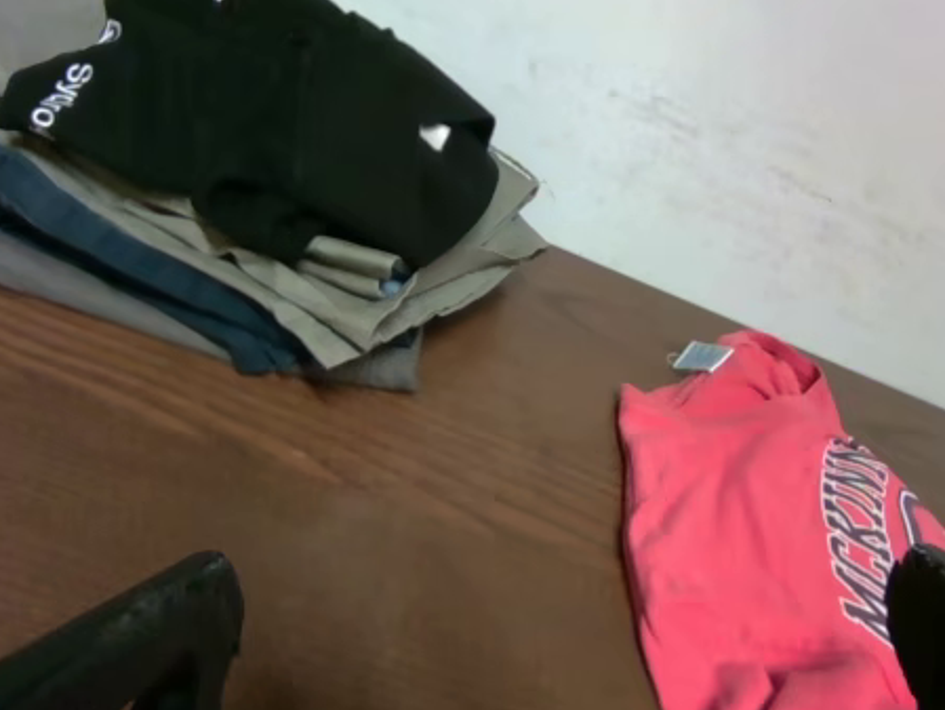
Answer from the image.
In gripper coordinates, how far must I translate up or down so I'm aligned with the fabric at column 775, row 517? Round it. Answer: It's 19 centimetres down in the gripper's frame.
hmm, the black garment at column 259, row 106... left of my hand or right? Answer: Easy: left.
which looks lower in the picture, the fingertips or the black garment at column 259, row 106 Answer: The fingertips are lower in the picture.
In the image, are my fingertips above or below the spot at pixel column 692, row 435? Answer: The fingertips appear below the spot at pixel column 692, row 435 in the image.
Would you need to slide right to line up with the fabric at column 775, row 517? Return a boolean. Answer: True
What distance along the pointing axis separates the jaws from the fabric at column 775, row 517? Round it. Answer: 24 centimetres.
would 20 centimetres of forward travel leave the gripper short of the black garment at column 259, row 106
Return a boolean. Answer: True
